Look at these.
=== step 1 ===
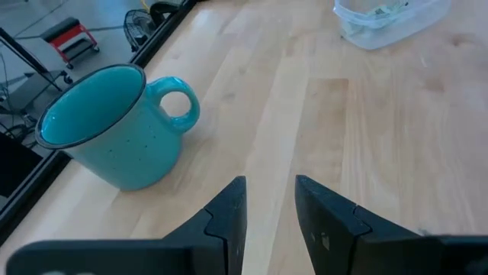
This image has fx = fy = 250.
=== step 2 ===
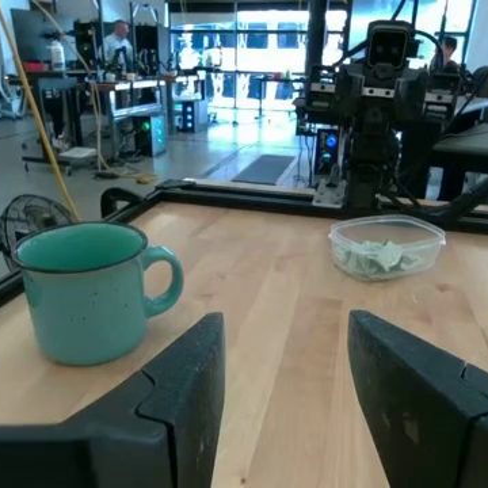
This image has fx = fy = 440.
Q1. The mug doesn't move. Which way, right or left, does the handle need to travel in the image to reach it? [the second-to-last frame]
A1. left

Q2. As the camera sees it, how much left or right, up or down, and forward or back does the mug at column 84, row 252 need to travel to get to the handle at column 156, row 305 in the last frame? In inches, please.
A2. right 2.7 inches, down 2.0 inches and forward 0.1 inches

